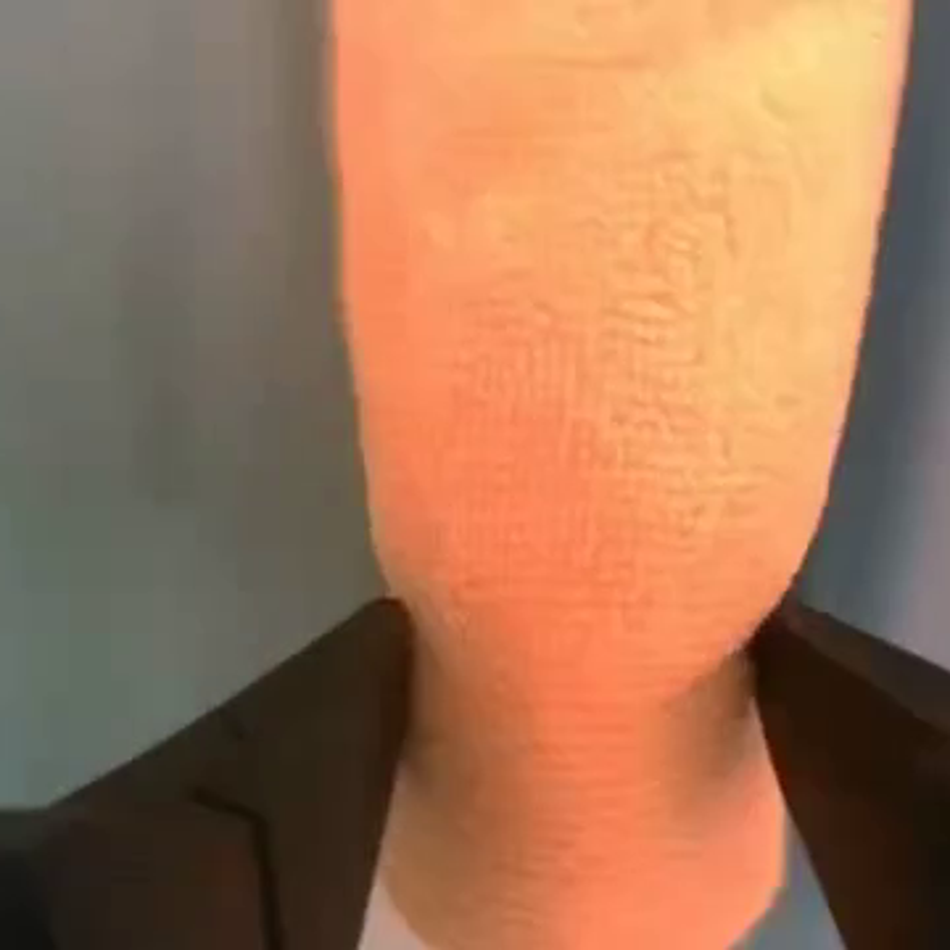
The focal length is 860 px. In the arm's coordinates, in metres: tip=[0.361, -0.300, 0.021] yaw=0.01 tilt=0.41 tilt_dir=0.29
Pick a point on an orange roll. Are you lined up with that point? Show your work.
Orange roll: pixel (568, 608)
Going straight down, the gripper lands at: (577, 624)
Gap right in the picture ~ -0.009 m
Gap up in the picture ~ 0.009 m
Picture right, in the arm's axes = (cos(yaw), sin(yaw)) = (cos(0.01), sin(0.01)) = (1.000, 0.010)
Picture up, in the arm's axes = (-sin(yaw), cos(yaw)) = (-0.010, 1.000)
Move = gap right * picture right + gap up * picture up = -0.009 * (1.000, 0.010) + 0.009 * (-0.010, 1.000) = (-0.009, 0.009) m
Target = tip + move = (0.361, -0.300) + (-0.009, 0.009) = (0.352, -0.291) m
Length of the move = sqrt((-0.009)**2 + 0.009**2) = 0.013 m
Lined up (within 0.02 m)? 0.013 < 0.02, so yes
